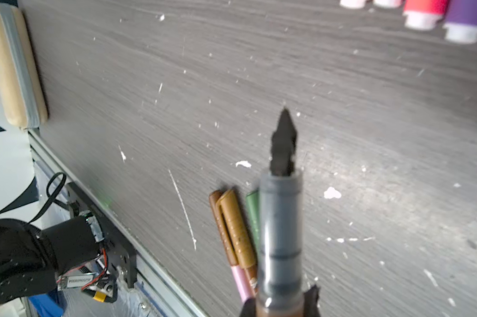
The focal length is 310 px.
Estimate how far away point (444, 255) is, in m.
0.15
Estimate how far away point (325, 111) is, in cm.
17.9
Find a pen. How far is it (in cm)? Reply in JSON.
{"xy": [277, 308], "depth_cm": 8.2}
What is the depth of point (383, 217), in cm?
17.0
